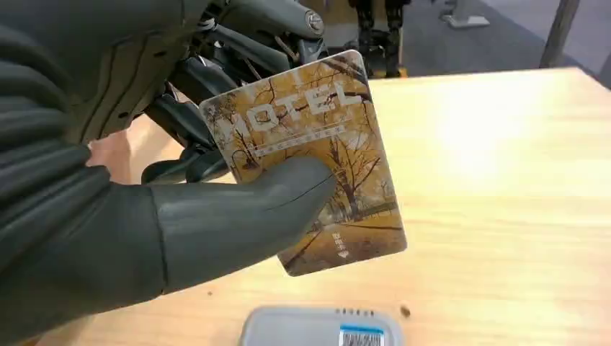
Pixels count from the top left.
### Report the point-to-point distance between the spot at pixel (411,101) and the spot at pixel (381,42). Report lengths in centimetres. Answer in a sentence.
The distance of the spot at pixel (411,101) from the spot at pixel (381,42) is about 204 cm.

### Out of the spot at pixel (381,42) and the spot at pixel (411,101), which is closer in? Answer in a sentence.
Between the spot at pixel (381,42) and the spot at pixel (411,101), the one closer to the camera is the spot at pixel (411,101).

